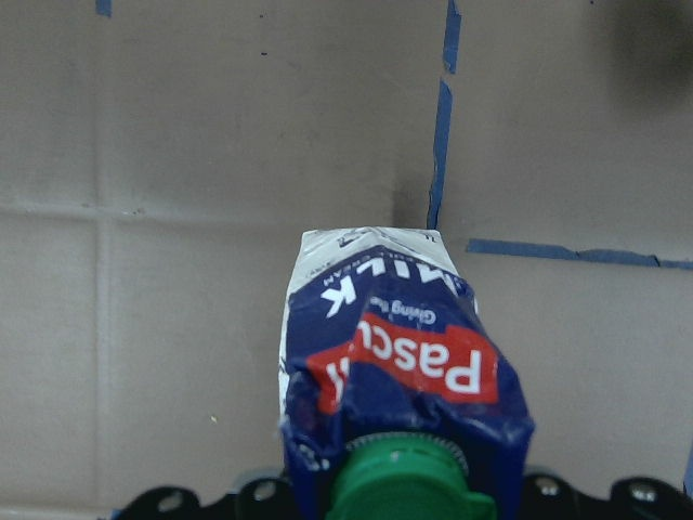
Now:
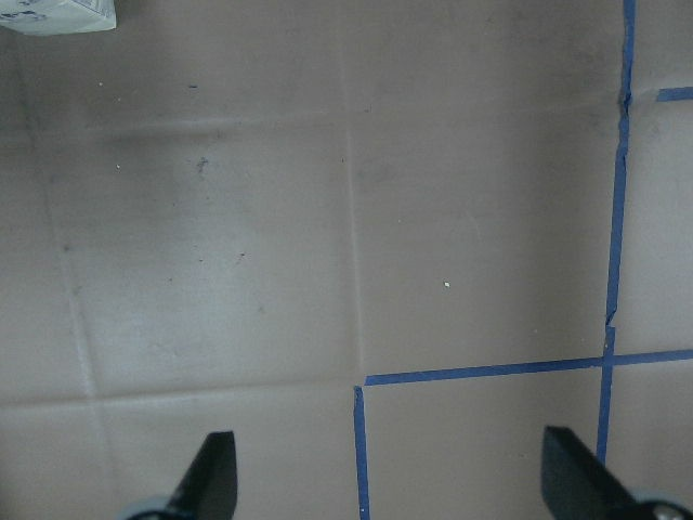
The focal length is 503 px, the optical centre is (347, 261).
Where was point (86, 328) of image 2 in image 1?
out of view
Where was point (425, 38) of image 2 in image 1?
[206, 144]
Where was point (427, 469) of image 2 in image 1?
out of view
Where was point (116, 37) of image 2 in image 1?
out of view
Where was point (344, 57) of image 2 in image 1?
[112, 151]
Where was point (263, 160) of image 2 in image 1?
[9, 249]
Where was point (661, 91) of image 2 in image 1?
[471, 241]
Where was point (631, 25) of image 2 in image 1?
[442, 166]
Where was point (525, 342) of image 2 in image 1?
hidden
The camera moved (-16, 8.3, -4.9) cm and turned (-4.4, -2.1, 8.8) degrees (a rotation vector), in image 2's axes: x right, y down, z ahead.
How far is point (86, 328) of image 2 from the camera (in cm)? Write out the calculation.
Same point in image 1: out of view, so can't triangulate
Depth by eye ≈ 44.5 cm
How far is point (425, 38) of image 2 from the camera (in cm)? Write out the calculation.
Same point in image 1: (206, 144)
Lens distortion: small
With the camera's turn undone = (206, 144) rotated by (4.4, 2.1, -8.8) degrees = (204, 126)
Shift in x = 204 − 425 = -221 px
Pixels from centre = 204 − 347 = -143 px
Depth = (focal length × move right − pixels from centre × move ahead) / shift = (503 × (-16) − (-143) × (-4.9)) / (-221) = (-8048 − 700.7) / (-221) = -8748.7 / (-221) = 39.6 cm
